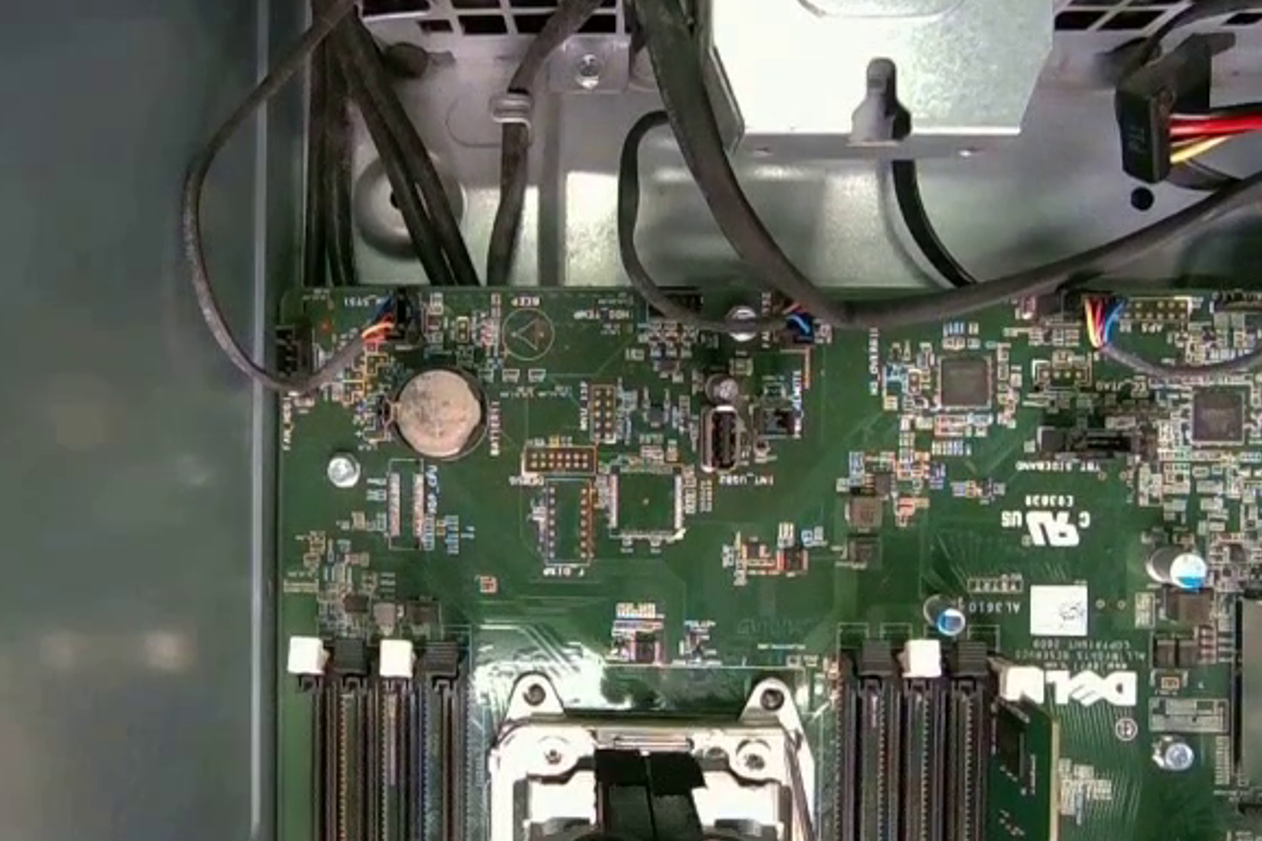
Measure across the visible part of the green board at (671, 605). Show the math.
Real size ~ 22.4 cm
Edge pixels: (281, 595), (1233, 620)
Apparent size = sqrt((1233 - 281)**2 + (620 - 595)**2) = 952 px
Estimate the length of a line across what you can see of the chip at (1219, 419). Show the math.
Real size ~ 1.3 cm
Edge pixels: (1219, 387), (1219, 442)
Apparent size = 442 - 387 = 55 px
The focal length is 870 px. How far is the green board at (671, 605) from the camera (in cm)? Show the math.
Distance from the camera = focal length * real size / apparent size = 870 * 22.4 / 952 = 20.5 cm
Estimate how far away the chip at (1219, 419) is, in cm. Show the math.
Distance from the camera = focal length * real size / apparent size = 870 * 1.3 / 55 = 20.6 cm
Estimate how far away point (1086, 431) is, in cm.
19.0
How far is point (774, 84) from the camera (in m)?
0.122
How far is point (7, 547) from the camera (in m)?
0.120
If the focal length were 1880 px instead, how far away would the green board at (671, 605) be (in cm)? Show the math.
Distance from the camera = focal length * real size / apparent size = 1880 * 22.4 / 952 = 44.2 cm
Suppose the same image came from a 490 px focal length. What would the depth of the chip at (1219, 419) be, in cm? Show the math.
Distance from the camera = focal length * real size / apparent size = 490 * 1.3 / 55 = 11.6 cm
